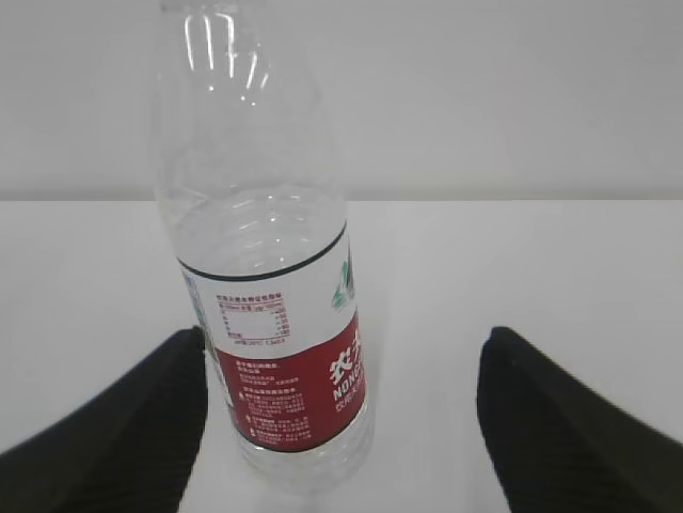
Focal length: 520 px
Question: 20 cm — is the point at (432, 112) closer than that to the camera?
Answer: no

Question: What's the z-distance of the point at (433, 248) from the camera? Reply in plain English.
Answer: It's 38.3 cm away.

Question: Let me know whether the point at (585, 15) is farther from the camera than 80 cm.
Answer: no

